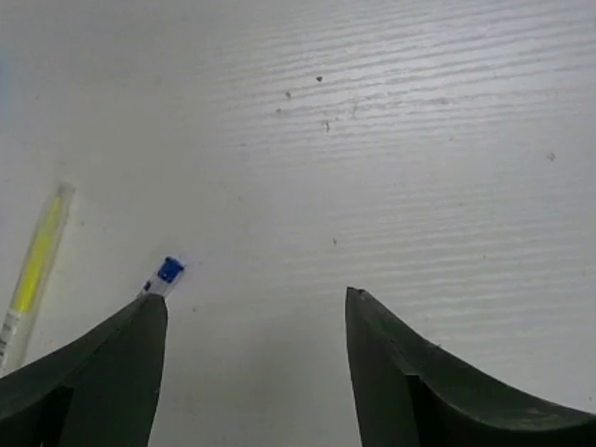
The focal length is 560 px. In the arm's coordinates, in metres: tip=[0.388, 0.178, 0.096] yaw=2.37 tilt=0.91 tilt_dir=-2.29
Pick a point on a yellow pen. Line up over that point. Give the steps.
Yellow pen: pixel (44, 244)
Spot straight below the gripper: (274, 287)
Offset right in the picture ≈ -0.090 m
Offset up in the picture ≈ 0.018 m
Picture right, in the arm's axes = (cos(yaw), sin(yaw)) = (cos(2.37), sin(2.37)) = (-0.717, 0.697)
Picture up, in the arm's axes = (-sin(yaw), cos(yaw)) = (-0.697, -0.717)
Move = offset right * picture right + offset up * picture up = -0.090 * (-0.717, 0.697) + 0.018 * (-0.697, -0.717) = (0.052, -0.076) m
New position = tip + move = (0.388, 0.178) + (0.052, -0.076) = (0.440, 0.102) m
Length of the move = sqrt(0.052^2 + (-0.076)^2) = 0.092 m
Already lined up (within 0.02 m)? 0.092 >= 0.02, so no
